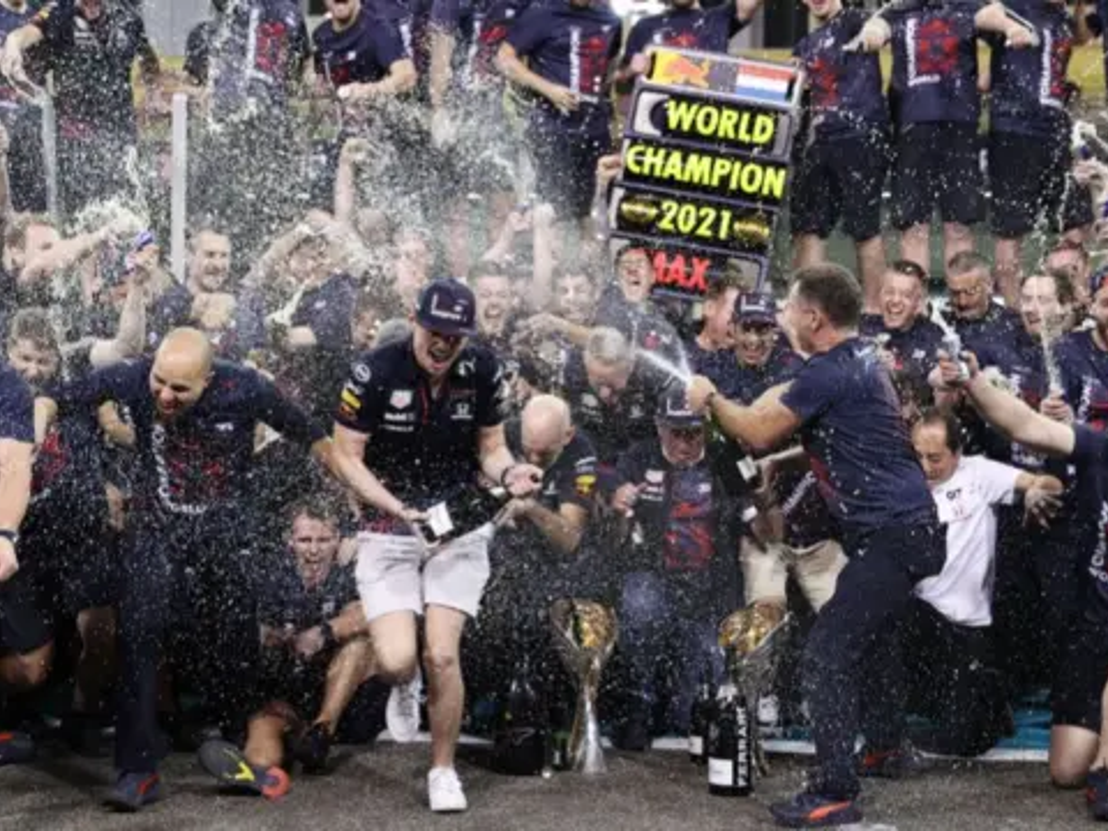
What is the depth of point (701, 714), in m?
8.734
